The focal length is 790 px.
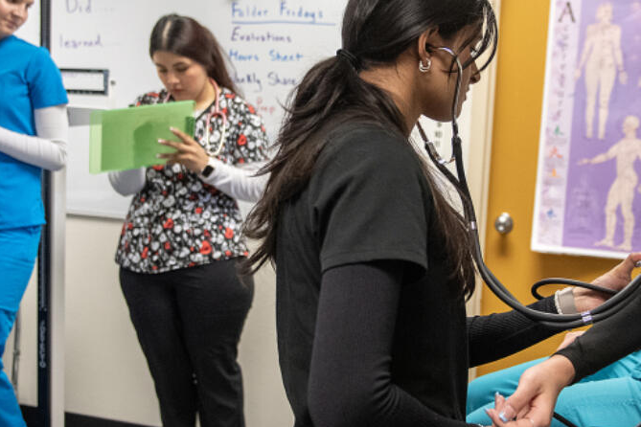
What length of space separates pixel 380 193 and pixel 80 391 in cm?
251

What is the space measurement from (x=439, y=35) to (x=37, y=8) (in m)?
2.47

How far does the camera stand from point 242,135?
7.89ft

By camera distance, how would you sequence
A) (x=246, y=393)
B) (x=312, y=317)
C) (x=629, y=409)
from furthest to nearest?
(x=246, y=393), (x=629, y=409), (x=312, y=317)

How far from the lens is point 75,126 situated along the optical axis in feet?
9.52

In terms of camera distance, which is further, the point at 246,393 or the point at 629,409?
the point at 246,393

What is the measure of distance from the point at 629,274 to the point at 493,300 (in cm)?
112

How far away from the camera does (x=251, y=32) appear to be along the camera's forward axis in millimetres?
2659

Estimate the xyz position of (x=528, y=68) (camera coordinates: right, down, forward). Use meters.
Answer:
(0.66, -0.46, 2.44)

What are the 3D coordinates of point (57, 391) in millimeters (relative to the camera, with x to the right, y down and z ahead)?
(-762, 517, 2420)

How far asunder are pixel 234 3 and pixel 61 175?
0.81 meters

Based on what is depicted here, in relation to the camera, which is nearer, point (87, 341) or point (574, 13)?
point (574, 13)

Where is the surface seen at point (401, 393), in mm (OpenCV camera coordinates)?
(86, 187, 828)

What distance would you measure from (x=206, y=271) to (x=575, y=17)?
4.44 feet

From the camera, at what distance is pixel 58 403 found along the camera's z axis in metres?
2.44

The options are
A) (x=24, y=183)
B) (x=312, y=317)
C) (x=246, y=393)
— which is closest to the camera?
(x=312, y=317)

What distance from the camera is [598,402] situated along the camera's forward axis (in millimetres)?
1270

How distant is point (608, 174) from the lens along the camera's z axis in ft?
7.76

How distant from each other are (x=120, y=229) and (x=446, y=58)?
2179mm

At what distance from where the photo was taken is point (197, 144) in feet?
7.44

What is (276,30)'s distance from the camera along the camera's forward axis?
2.63 m

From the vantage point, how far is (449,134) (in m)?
2.52
